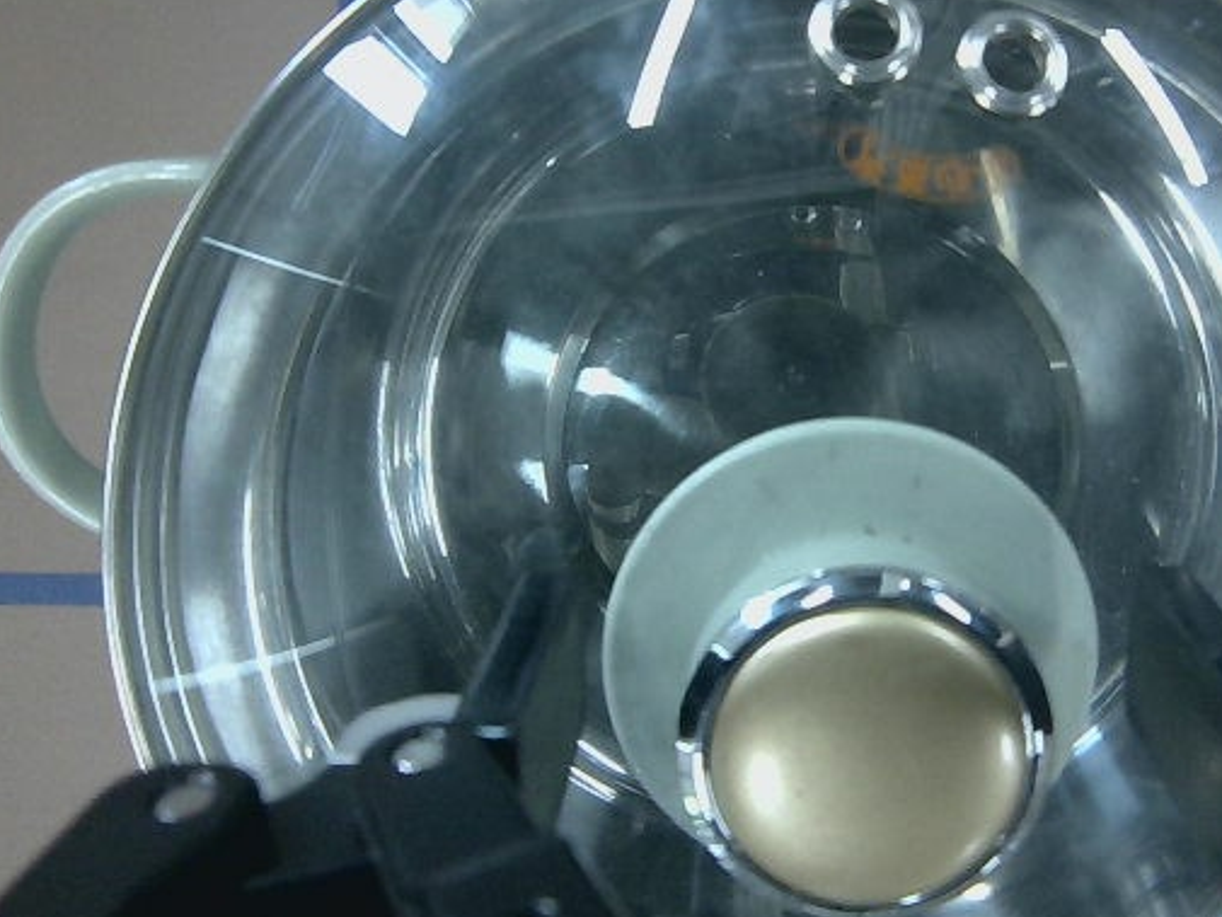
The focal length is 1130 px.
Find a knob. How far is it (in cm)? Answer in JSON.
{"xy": [862, 753], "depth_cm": 13.0}
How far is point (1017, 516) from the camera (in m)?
0.148
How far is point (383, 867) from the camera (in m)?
0.091
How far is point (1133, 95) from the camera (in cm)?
18.1
